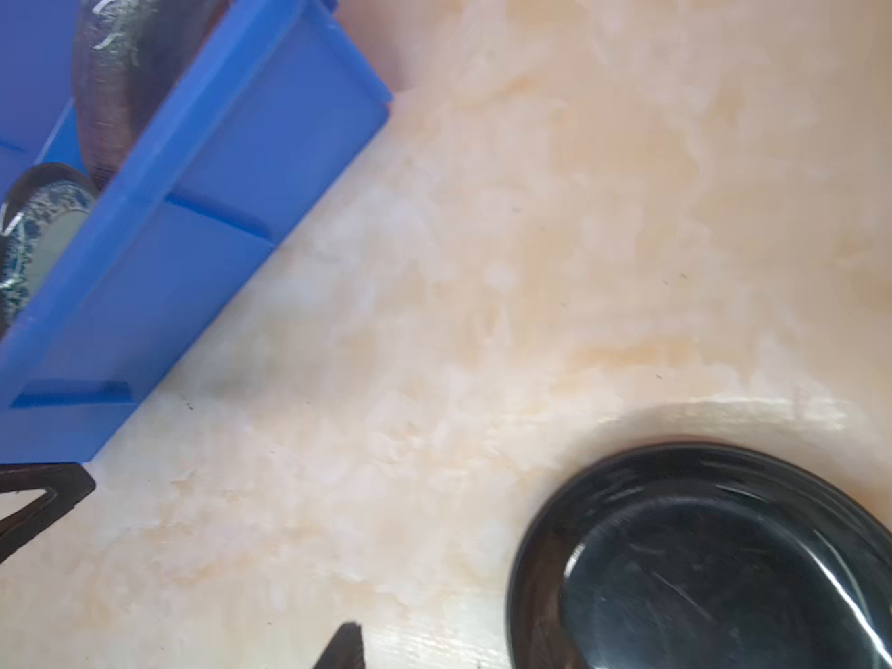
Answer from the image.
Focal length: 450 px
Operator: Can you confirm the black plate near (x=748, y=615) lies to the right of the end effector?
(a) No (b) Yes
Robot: b
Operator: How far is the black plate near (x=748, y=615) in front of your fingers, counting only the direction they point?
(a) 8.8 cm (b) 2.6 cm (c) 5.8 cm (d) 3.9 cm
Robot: c
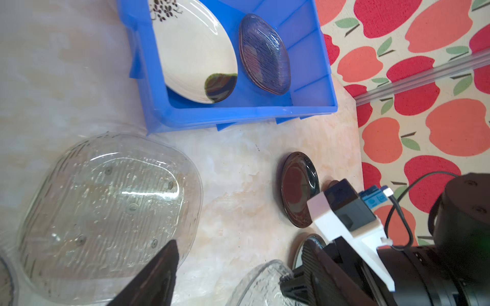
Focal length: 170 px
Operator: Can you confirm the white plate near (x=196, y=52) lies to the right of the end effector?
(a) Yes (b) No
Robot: b
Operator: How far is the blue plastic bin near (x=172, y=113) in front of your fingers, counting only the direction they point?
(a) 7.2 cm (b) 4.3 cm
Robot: a
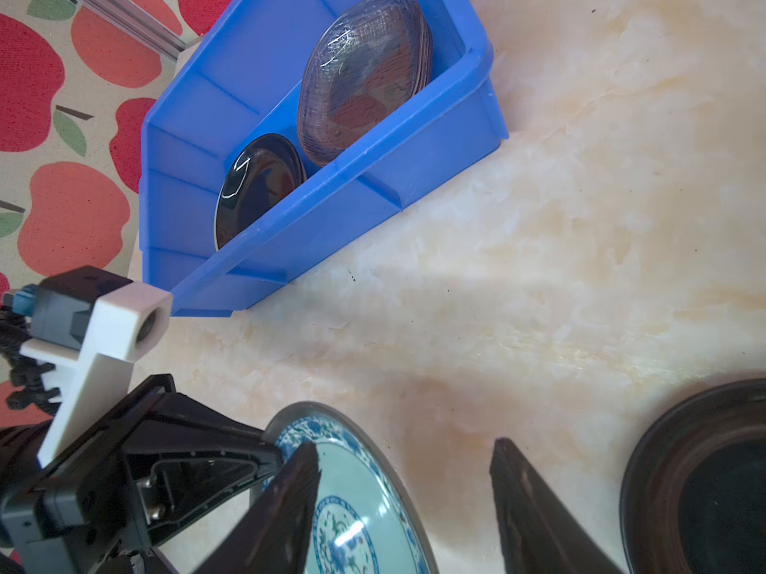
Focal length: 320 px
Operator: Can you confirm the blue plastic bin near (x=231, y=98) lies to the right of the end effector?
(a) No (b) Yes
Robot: a
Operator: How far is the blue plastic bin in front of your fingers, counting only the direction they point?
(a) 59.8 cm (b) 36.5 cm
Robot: b
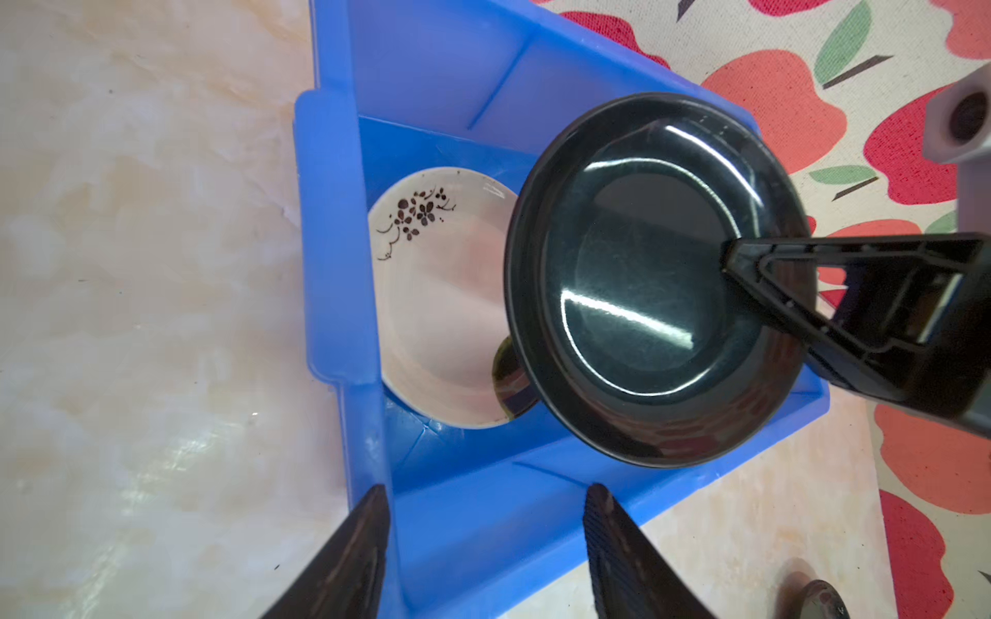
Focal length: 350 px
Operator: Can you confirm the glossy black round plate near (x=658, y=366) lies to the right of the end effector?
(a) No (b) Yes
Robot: b
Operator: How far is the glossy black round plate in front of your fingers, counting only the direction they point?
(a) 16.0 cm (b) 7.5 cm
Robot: b
